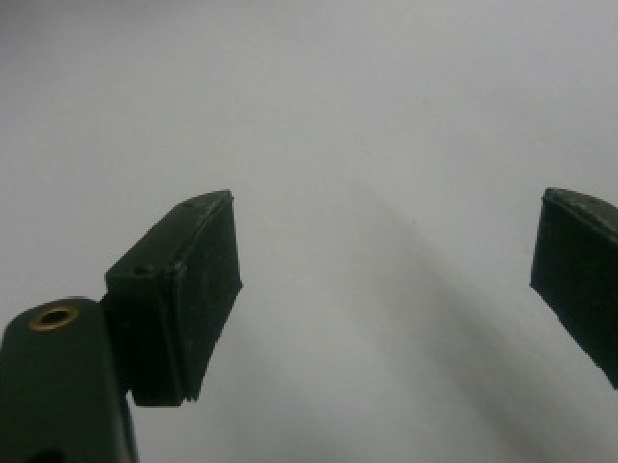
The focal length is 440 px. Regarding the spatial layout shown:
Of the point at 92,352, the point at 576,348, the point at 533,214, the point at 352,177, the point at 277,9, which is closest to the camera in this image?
the point at 92,352

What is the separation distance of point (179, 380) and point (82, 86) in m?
0.237

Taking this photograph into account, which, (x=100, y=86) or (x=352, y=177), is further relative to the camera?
(x=100, y=86)

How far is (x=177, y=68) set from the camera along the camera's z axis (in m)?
0.247

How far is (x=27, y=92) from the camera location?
0.899 feet

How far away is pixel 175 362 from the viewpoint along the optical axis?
0.254ft

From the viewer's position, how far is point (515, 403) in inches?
4.84

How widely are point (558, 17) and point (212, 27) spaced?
0.595 ft

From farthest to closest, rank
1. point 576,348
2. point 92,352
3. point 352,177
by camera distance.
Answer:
point 352,177 > point 576,348 > point 92,352

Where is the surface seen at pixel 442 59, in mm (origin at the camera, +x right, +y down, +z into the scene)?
(61, -79, 197)

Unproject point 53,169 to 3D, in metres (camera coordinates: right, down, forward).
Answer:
(-0.126, -0.031, 0.233)

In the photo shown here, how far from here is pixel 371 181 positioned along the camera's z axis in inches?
6.90

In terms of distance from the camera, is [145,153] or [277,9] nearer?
[145,153]

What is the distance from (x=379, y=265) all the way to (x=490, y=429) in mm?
63

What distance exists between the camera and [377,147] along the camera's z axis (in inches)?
7.20

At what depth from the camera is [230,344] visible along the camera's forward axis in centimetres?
15.9

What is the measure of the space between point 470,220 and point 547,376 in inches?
2.28

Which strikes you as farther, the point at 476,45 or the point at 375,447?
the point at 476,45

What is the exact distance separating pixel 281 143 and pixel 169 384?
5.42 inches

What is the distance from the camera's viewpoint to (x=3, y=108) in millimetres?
272

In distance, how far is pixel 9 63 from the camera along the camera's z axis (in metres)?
0.296

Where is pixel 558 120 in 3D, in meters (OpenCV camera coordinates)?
(0.098, -0.044, 0.164)

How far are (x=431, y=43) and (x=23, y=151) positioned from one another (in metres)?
0.217
